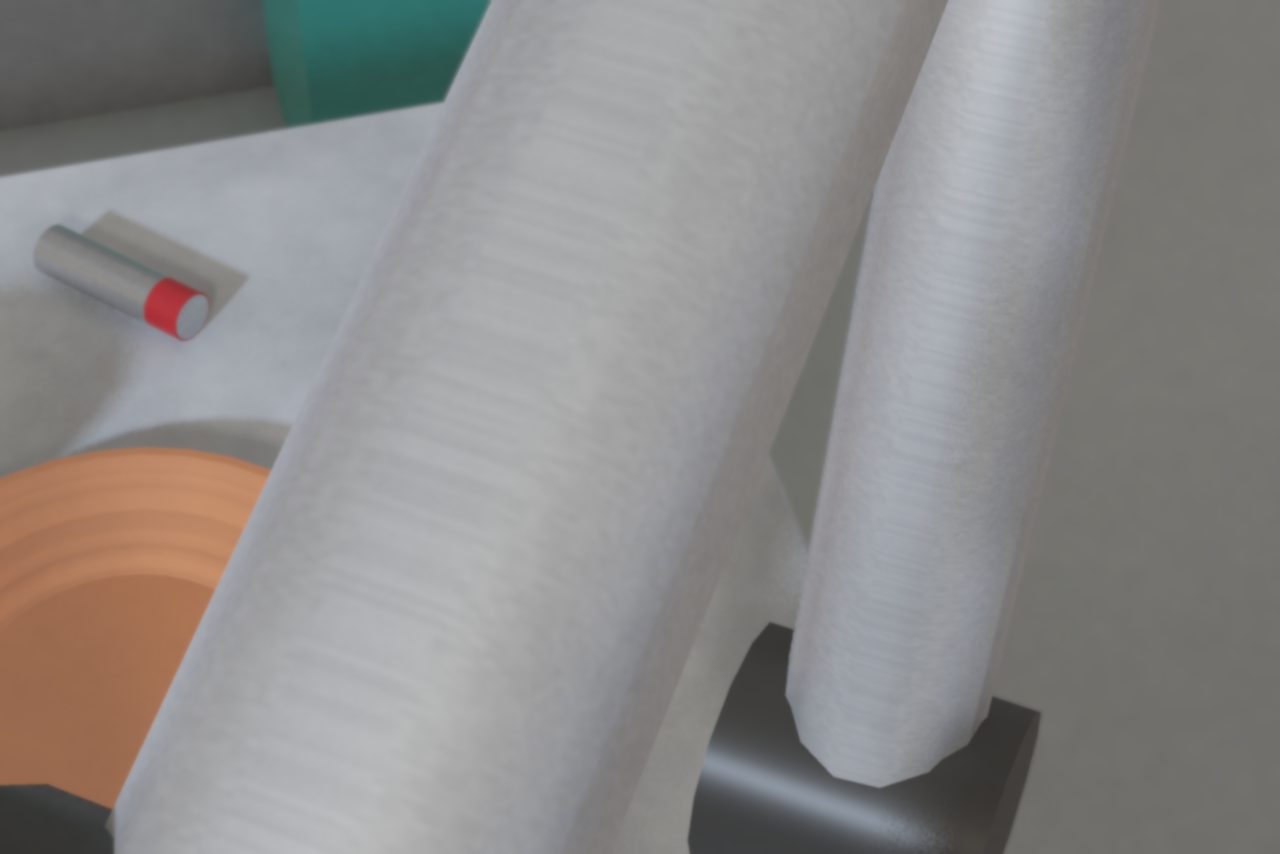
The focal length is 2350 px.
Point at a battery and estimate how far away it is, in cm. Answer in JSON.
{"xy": [121, 282], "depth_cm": 80.6}
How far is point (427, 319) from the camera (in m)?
0.231
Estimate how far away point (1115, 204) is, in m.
2.204
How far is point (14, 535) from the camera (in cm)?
73.0
